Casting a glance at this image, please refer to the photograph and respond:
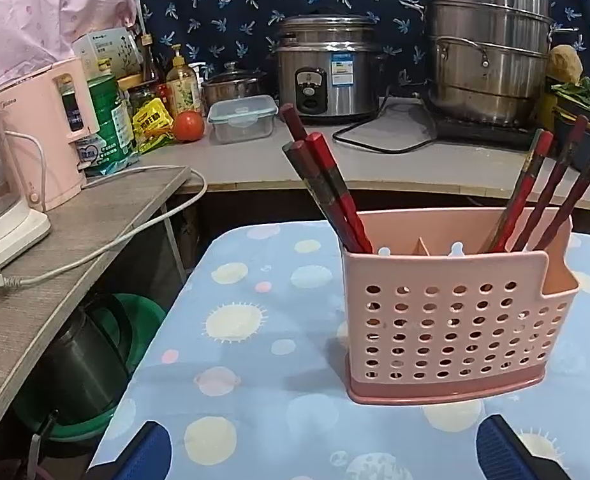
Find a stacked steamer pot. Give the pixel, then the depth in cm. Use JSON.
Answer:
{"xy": [489, 53], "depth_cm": 63.3}

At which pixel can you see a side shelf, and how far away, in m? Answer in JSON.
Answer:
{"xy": [1, 334], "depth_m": 0.327}

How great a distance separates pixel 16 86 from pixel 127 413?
1.801 ft

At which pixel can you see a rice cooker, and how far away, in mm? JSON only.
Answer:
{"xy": [328, 69], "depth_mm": 800}

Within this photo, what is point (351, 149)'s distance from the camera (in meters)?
0.733

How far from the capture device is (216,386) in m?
0.336

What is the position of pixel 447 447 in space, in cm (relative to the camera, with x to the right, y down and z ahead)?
(11.7, 15.6, 25.3)

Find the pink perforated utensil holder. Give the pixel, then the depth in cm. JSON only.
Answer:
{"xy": [448, 315], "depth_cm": 24.7}

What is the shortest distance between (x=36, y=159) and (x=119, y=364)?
15.36 inches

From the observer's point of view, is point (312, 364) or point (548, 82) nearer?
point (312, 364)

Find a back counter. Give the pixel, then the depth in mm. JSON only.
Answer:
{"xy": [448, 168], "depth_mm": 634}

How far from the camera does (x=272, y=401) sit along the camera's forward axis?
315 mm

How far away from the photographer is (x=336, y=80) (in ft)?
2.663

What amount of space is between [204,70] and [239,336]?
998 mm

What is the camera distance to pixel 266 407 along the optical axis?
12.21 inches

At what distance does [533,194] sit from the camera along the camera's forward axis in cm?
55.3

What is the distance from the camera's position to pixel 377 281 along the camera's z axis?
241 mm

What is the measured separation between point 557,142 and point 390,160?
397 millimetres

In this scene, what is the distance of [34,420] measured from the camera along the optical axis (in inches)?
18.72

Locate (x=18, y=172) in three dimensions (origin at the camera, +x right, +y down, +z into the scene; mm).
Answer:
(-461, -134, 535)

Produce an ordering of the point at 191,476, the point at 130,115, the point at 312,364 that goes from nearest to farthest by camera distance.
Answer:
the point at 191,476
the point at 312,364
the point at 130,115

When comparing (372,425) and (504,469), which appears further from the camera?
(372,425)
